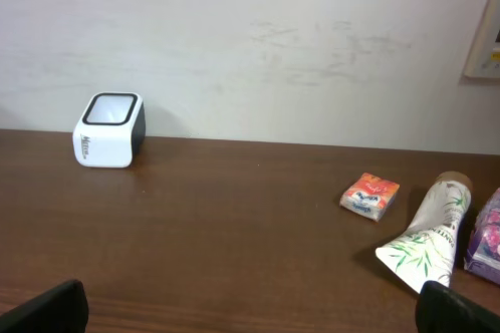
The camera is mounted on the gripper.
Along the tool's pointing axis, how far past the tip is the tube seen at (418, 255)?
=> 18.6 cm
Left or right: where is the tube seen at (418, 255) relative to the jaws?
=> right
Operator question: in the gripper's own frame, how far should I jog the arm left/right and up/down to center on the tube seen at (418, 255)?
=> 16.5 cm right and 12.7 cm down
